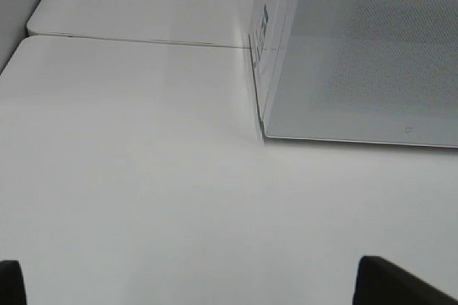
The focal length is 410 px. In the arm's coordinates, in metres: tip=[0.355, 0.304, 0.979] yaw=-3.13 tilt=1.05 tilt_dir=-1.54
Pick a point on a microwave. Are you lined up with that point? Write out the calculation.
Microwave: pixel (358, 75)
Spot straight below the gripper: below the picture
Offset right in the picture ≈ 0.188 m
Offset up in the picture ≈ 0.333 m
Picture right, in the arm's axes = (cos(yaw), sin(yaw)) = (cos(-3.13), sin(-3.13)) = (-1.000, -0.012)
Picture up, in the arm's axes = (-sin(yaw), cos(yaw)) = (0.012, -1.000)
Move = offset right · picture right + offset up · picture up = 0.188 · (-1.000, -0.012) + 0.333 · (0.012, -1.000) = (-0.184, -0.335) m
Target = tip + move = (0.355, 0.304) + (-0.184, -0.335) = (0.171, -0.031) m
Length of the move = √((-0.184)² + (-0.335)²) = 0.382 m
Lined up (within 0.02 m)? 0.382 ≥ 0.02, so no
